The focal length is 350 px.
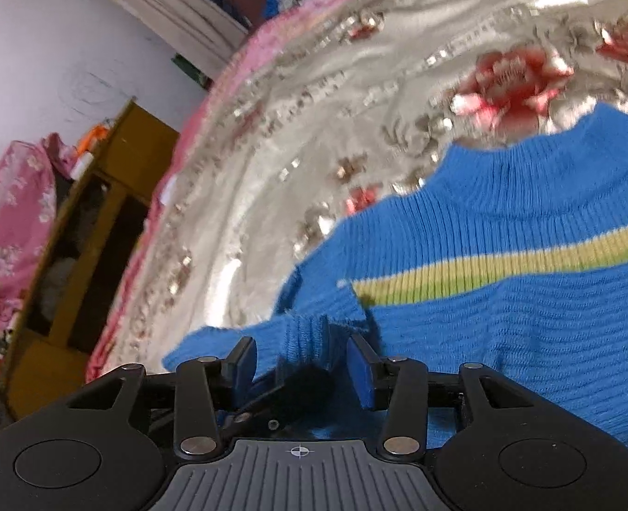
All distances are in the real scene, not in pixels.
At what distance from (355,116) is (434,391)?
12.37 inches

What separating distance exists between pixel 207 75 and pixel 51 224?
51.68 inches

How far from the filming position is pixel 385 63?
0.351 metres

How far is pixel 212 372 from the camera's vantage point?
0.291 ft

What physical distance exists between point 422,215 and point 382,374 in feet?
0.473

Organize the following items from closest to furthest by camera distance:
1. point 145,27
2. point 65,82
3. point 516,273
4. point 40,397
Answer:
point 516,273, point 40,397, point 65,82, point 145,27

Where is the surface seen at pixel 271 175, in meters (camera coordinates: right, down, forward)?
(-0.048, -0.090, 0.385)

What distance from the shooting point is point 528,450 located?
4.9cm

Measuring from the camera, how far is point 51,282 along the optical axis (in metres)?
0.910

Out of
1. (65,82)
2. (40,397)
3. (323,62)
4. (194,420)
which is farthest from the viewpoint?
(65,82)

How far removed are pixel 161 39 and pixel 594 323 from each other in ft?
8.452

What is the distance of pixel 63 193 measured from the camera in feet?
3.900

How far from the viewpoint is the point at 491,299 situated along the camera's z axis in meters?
0.153

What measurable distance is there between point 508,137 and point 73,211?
127.6 cm

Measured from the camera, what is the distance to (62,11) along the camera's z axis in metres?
1.314

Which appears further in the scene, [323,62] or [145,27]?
[145,27]

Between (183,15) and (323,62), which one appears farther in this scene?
(183,15)

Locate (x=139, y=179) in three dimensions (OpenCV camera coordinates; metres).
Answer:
(-0.666, -0.295, 1.190)

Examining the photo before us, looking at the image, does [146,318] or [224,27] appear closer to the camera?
[146,318]

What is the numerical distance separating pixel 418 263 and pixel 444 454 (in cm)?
16.0

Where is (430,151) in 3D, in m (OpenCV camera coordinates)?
(0.091, -0.080, 0.251)

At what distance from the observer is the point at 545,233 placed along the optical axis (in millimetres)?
153

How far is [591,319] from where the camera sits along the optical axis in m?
0.109
